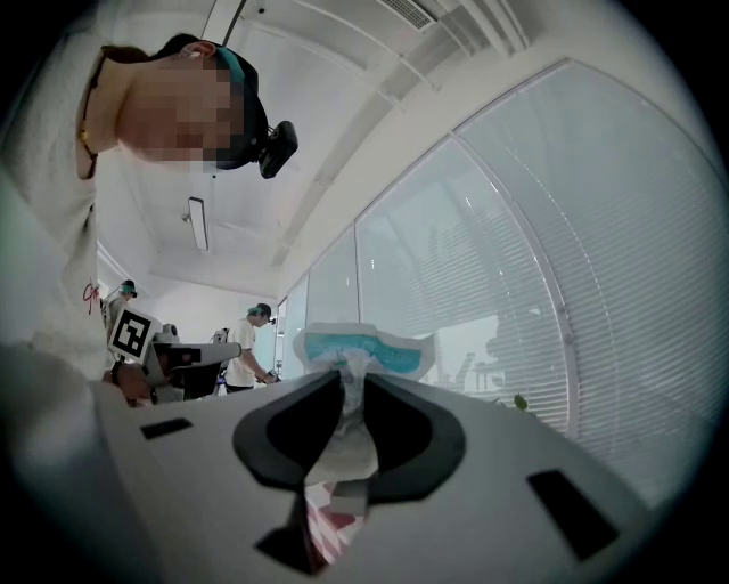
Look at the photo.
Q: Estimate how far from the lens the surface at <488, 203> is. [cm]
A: About 65.9cm from the camera.
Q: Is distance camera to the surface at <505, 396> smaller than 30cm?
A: Nope
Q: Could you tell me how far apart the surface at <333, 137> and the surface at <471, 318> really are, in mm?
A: ~2347mm
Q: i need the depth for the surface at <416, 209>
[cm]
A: Its depth is about 102.8cm.
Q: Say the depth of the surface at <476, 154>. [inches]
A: Its depth is about 27.6in.
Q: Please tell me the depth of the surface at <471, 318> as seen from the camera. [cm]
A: It's about 67.3cm away.
